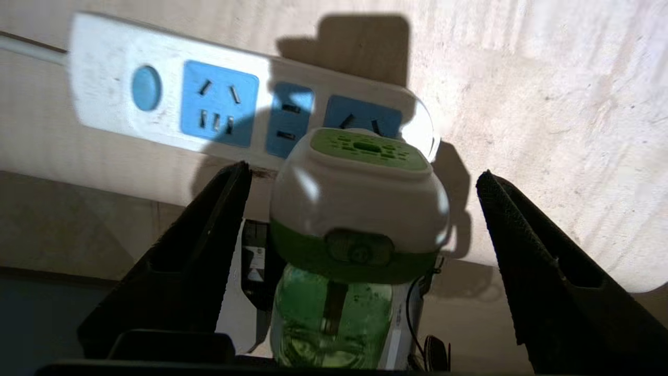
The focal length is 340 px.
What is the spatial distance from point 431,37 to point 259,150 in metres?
0.10

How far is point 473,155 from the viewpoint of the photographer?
0.17 m

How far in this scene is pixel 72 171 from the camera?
0.19m

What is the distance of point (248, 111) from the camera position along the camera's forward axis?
0.16m

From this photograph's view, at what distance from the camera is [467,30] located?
6.16 inches

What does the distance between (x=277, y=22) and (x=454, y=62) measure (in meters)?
0.09

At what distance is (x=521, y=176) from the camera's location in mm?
173

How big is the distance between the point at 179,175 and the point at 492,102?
6.48 inches

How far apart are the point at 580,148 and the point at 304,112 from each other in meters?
0.14

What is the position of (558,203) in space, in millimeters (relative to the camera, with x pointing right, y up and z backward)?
(117, -9, -175)

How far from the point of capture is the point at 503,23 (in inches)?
6.11

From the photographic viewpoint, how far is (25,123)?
184 millimetres

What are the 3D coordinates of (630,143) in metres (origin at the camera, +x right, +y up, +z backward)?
(0.145, 0.021, -0.165)

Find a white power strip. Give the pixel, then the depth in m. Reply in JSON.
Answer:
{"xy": [246, 113], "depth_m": 0.156}

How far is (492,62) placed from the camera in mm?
160
